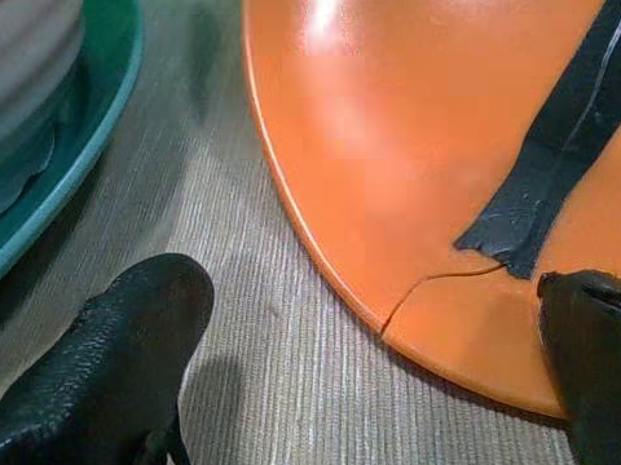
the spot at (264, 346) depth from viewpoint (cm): 11.5
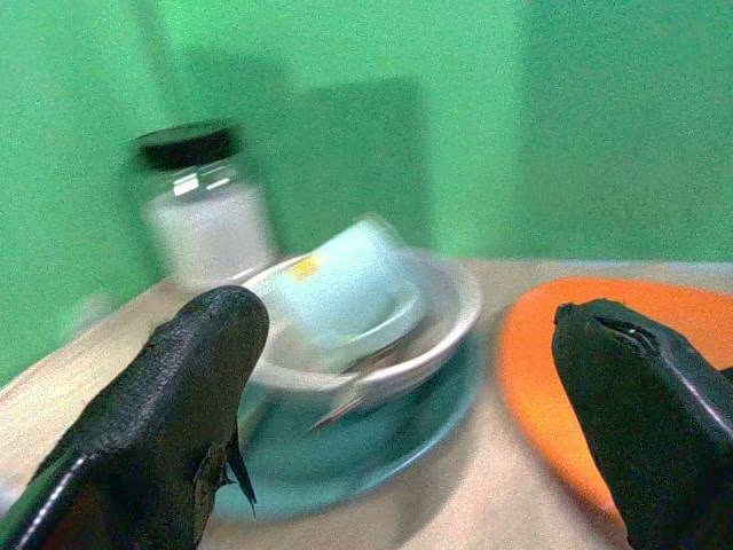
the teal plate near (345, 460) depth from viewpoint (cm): 24.6
